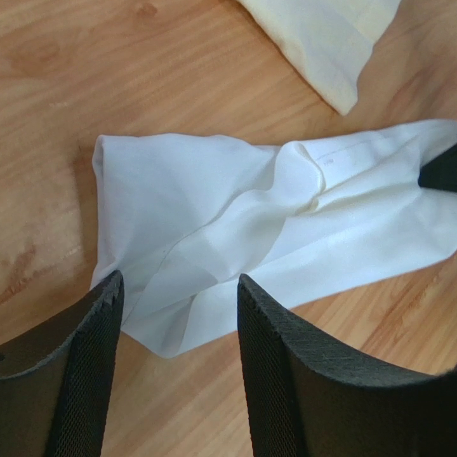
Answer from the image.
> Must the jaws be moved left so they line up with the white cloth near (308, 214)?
No
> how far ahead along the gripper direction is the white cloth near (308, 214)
Approx. 4.5 centimetres.
